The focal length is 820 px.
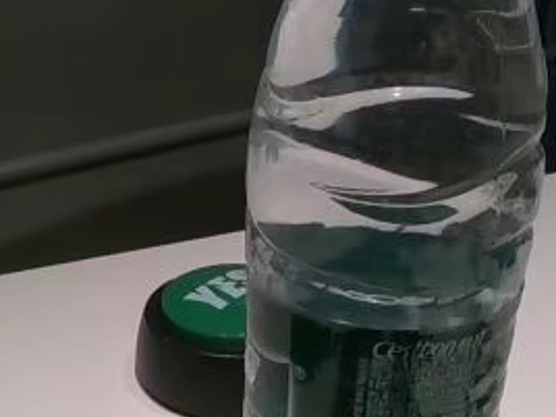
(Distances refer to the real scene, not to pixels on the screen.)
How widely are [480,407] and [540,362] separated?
22.1 centimetres

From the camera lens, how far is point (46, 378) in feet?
1.222

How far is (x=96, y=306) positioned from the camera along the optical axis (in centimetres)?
44.0

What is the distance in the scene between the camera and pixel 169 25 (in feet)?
2.657

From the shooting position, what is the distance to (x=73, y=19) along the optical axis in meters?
0.754

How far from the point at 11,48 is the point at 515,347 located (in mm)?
530

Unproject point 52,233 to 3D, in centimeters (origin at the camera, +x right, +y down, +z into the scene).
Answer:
(-23.0, 2.6, 81.7)

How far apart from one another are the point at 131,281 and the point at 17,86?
35.5 centimetres

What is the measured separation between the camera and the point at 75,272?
18.71 inches

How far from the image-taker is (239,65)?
2.850ft

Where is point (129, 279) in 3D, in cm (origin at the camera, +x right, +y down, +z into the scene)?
(-8.7, 4.1, 47.1)

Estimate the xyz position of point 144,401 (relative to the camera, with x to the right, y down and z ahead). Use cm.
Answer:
(-6.0, 8.7, 35.8)

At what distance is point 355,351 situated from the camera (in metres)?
0.175

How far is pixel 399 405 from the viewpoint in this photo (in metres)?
0.179

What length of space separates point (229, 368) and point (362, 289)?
17.2 cm

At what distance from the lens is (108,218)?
2.776 ft

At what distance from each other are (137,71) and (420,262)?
67.7 cm
